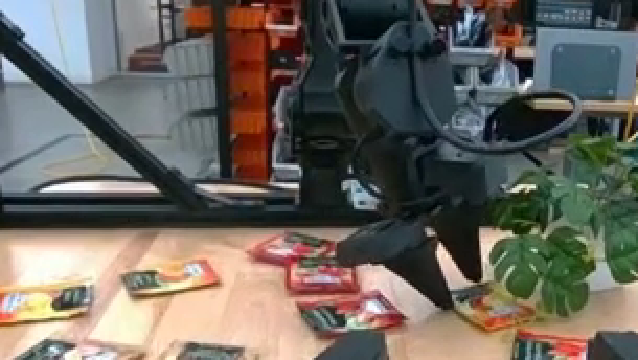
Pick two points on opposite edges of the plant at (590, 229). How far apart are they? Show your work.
Physical size ≈ 12.2 cm
Edges: (545, 170), (630, 281)
Size in pixels = √((630 - 545)² + (281 - 170)²) = 140 px
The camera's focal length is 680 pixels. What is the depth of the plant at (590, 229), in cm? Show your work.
Distance from the camera = focal length × physical size / size in pixels = 680 × 12.2 / 140 = 59.3 cm
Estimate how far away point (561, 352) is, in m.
0.500
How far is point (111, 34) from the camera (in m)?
4.779
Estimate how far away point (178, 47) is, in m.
2.654
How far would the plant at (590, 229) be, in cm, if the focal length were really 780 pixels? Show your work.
Distance from the camera = focal length × physical size / size in pixels = 780 × 12.2 / 140 = 68.0 cm
